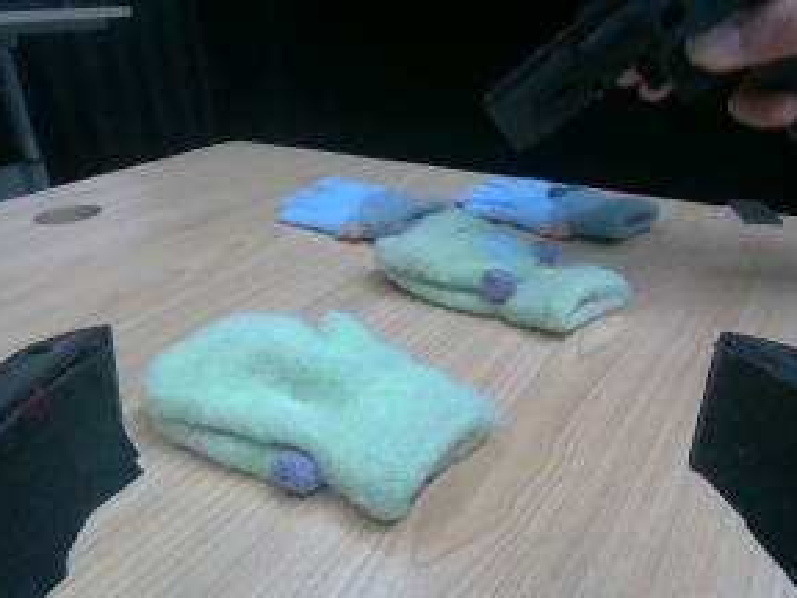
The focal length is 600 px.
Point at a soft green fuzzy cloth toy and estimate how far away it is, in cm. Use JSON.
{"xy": [291, 397], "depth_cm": 20.6}
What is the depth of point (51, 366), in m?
0.080
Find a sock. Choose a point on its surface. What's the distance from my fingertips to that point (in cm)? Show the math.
Where the fingertips would meet: at (402, 372), depth ~ 11.4 cm
Sock: at (560, 211), depth ~ 38.0 cm
Ahead = object depth - fingertip depth = 38.0 - 11.4 = 26.6 cm
Right of the fingertips ~ 12.2 cm
Down from the fingertips ~ -8.4 cm
Distance = sqrt(ahead**2 + right**2 + down**2) = sqrt(26.6**2 + 12.2**2 + (-8.4)**2) = 30.4 cm
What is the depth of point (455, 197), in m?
0.452
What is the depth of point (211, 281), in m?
0.335
